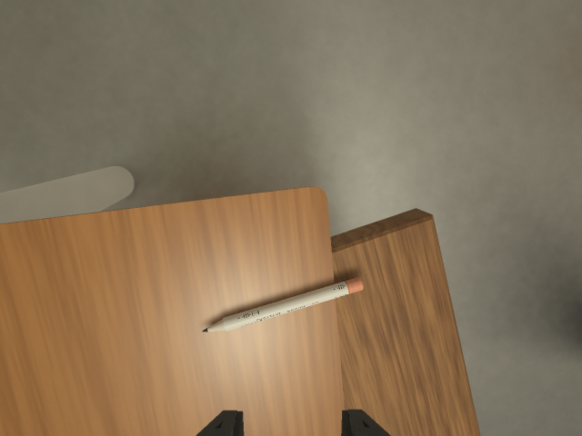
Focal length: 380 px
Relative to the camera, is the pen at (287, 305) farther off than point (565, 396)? No
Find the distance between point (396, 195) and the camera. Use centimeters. Close to 116.2 cm.
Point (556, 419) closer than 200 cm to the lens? Yes
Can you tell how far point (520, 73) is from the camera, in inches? Its depth is about 44.7 in.
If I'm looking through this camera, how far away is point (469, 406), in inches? It's about 10.8 in away.
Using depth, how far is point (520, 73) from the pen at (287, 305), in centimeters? Close to 123.5 cm.
